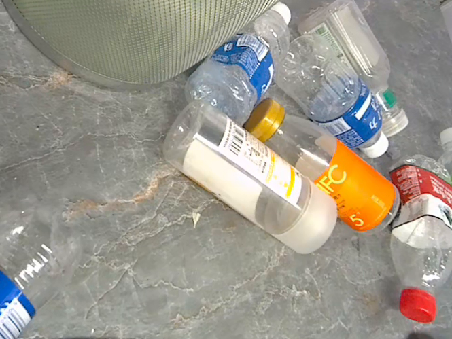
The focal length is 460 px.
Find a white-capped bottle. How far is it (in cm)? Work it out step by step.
Position in the image: (221, 157)
Edge pixels: (175, 122), (328, 237)
Apparent span = √((328 - 175)² + (237 - 122)²) = 191 px
True span ≈ 15.9 cm
Distance = focal length × true span / apparent span = 460 × 15.9 / 191 = 38.3 cm
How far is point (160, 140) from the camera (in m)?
0.41
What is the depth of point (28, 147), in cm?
34.2
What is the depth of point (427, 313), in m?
0.44
